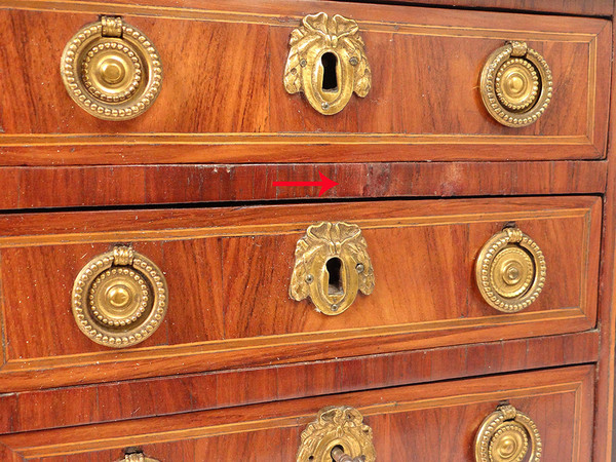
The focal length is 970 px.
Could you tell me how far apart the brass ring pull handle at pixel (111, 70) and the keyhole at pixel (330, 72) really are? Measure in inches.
4.9 inches.

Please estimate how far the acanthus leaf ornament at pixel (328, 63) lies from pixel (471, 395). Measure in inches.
8.3 inches.

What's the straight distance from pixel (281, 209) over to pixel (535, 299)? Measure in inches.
6.4 inches.

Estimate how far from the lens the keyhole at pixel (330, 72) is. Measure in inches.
21.2 inches.

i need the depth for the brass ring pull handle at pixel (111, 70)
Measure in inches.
19.1 inches.

